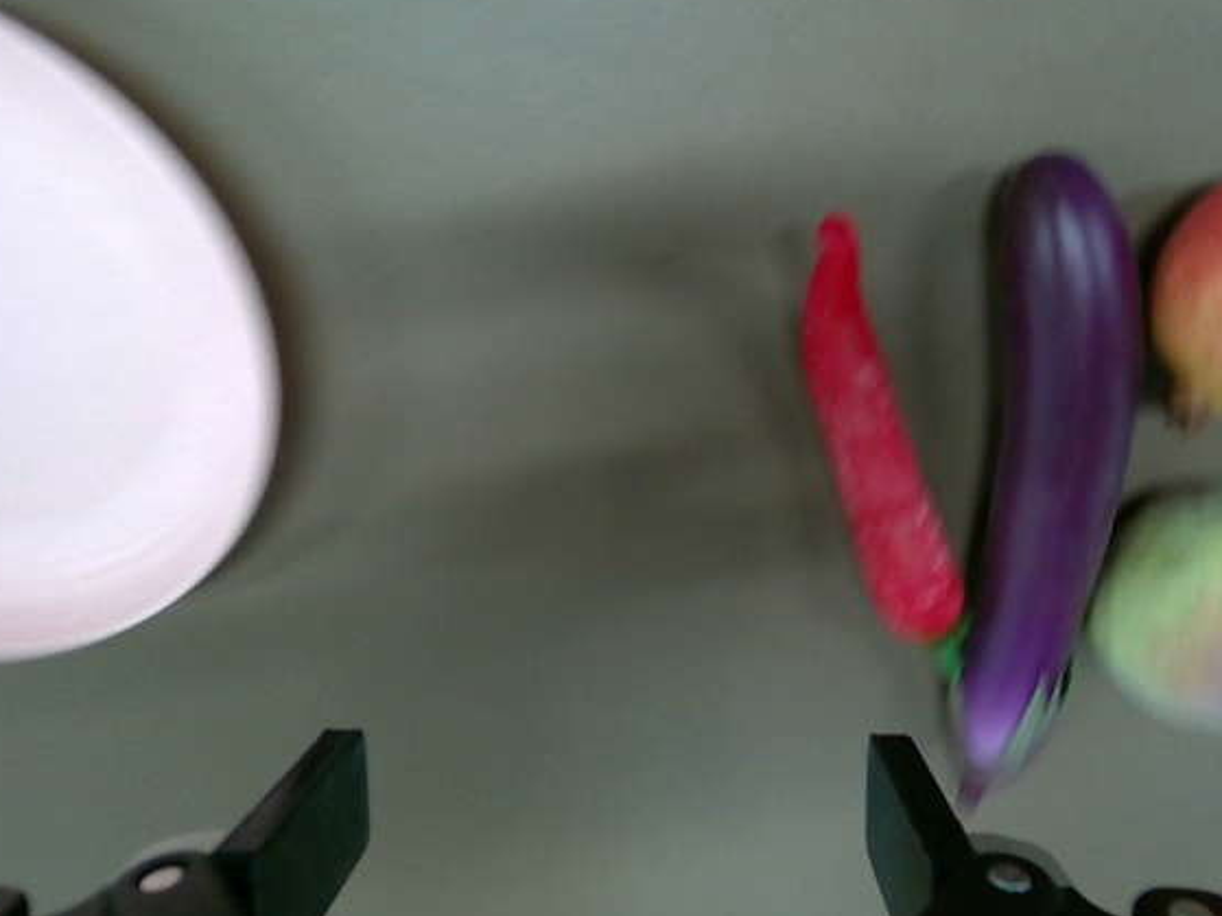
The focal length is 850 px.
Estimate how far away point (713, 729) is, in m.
0.333
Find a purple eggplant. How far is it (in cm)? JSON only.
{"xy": [1072, 302], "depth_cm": 24.7}
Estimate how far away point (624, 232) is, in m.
0.263
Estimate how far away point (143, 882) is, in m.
0.102
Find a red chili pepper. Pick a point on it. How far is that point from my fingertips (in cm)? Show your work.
Where the fingertips would meet: pixel (620, 751), depth ≈ 16.4 cm
Red chili pepper: pixel (893, 514), depth ≈ 28.1 cm
Ahead = object depth − fingertip depth = 28.1 − 16.4 = 11.7 cm
Right of the fingertips ≈ 8.3 cm
Down from the fingertips ≈ -3.5 cm
Total distance = √(ahead² + right² + down²) = √(11.7² + 8.3² + (-3.5)²) = 14.8 cm
